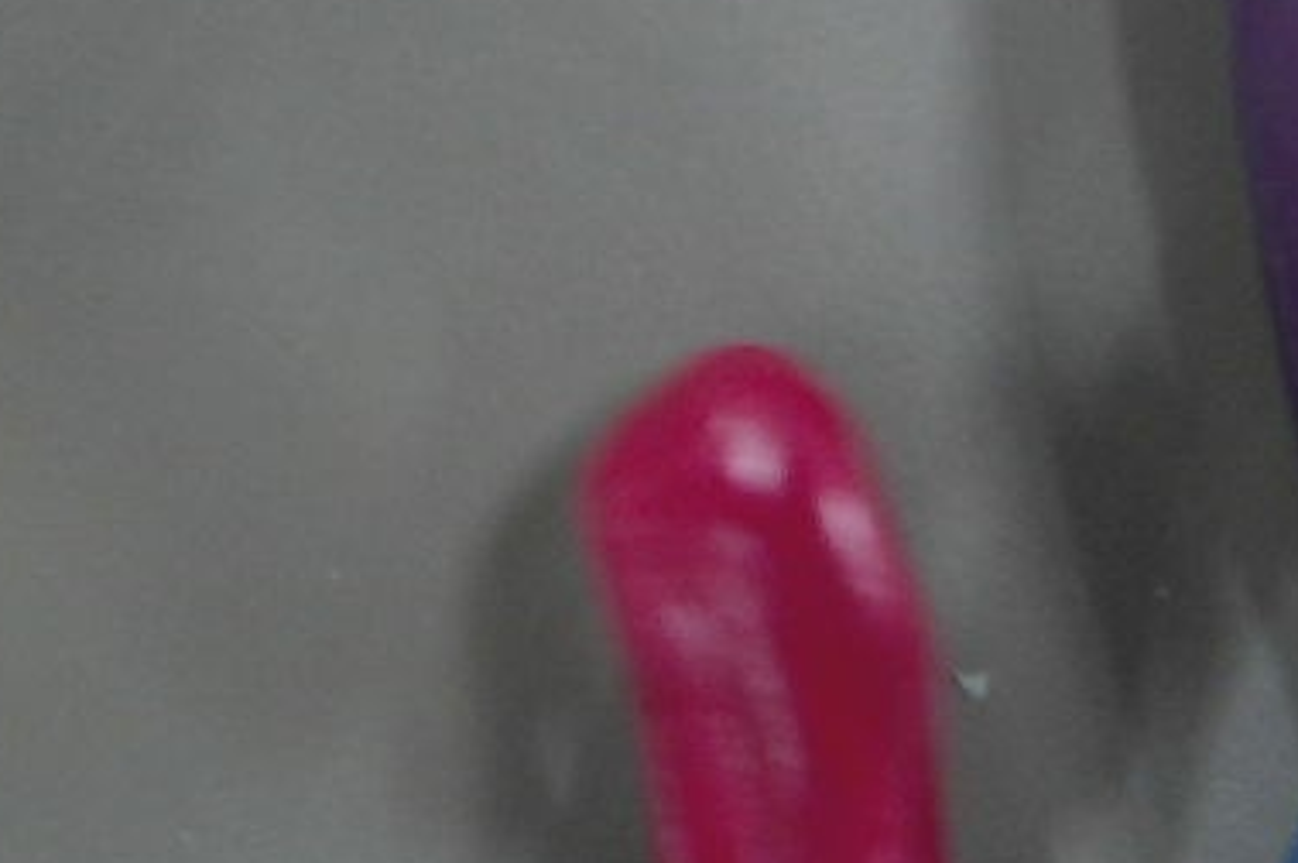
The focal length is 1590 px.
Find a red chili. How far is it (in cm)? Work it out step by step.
Location: (765, 601)
Opposite edges: (640, 724), (929, 685)
Size in the image = sqrt((929 - 640)**2 + (724 - 685)**2) = 292 px
Real size ~ 2.7 cm
Distance from the camera = focal length * real size / size in the image = 1590 * 2.7 / 292 = 14.7 cm
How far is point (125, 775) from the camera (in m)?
0.159
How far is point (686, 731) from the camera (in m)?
0.144
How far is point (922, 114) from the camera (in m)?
0.159
